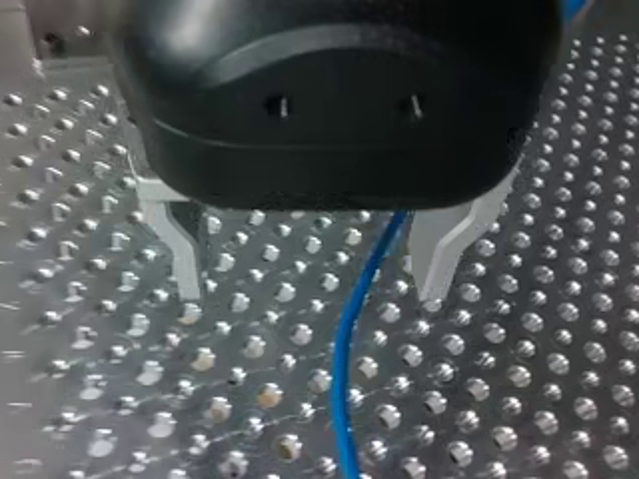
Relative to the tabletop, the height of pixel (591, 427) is 0 cm.
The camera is 21 cm above the tabletop.
